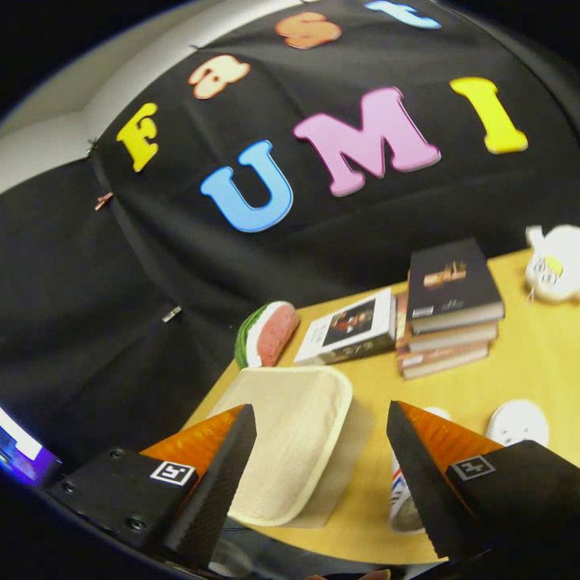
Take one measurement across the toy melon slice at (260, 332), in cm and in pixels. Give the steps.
True size ≈ 14.5 cm
Edges: (243, 322), (285, 347)
Apparent size = sqrt((285 - 243)^2 + (347 - 322)^2) = 49 px
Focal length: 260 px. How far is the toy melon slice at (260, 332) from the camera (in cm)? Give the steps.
Depth = focal length * true size / apparent size = 260 * 14.5 / 49 = 76.9 cm
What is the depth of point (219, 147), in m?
0.773
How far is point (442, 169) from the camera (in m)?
0.657
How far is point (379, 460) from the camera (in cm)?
33.9
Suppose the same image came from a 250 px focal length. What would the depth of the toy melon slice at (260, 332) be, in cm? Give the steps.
Depth = focal length * true size / apparent size = 250 * 14.5 / 49 = 74.0 cm
